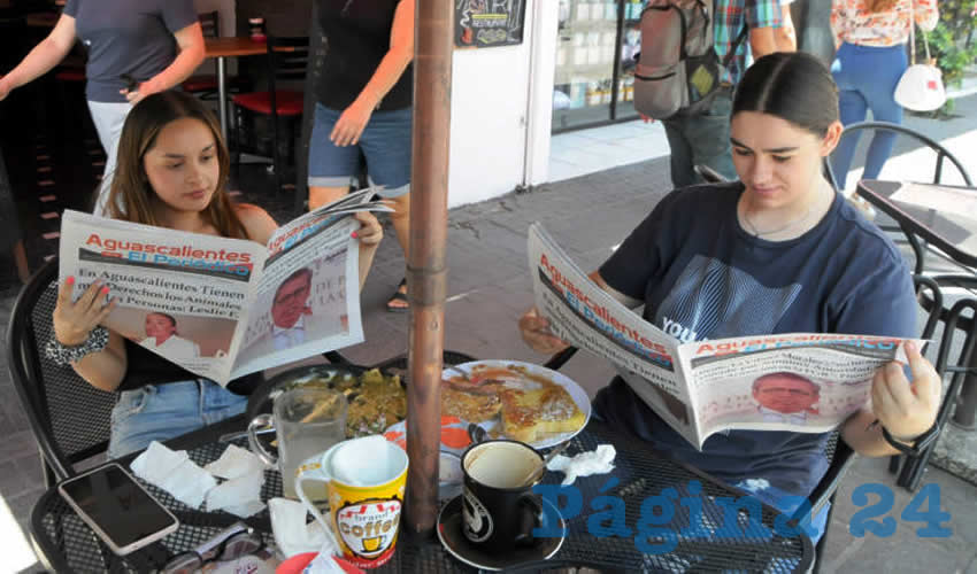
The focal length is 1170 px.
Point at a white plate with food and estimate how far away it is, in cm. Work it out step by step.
Location: (516, 401)
Edge pixels: (441, 385), (590, 417)
Apparent size = √((590 - 441)² + (417 - 385)²) = 152 px
Actual size ≈ 19.9 cm
Depth = focal length · actual size / apparent size = 1170 · 19.9 / 152 = 153.2 cm
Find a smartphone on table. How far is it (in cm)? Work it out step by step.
Location: (117, 507)
Edge pixels: (68, 479), (166, 535)
Apparent size = √((166 - 68)² + (535 - 479)²) = 113 px
Actual size ≈ 12.4 cm
Depth = focal length · actual size / apparent size = 1170 · 12.4 / 113 = 128.4 cm
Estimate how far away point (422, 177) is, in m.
1.135
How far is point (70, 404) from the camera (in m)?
1.728
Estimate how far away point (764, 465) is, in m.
1.626
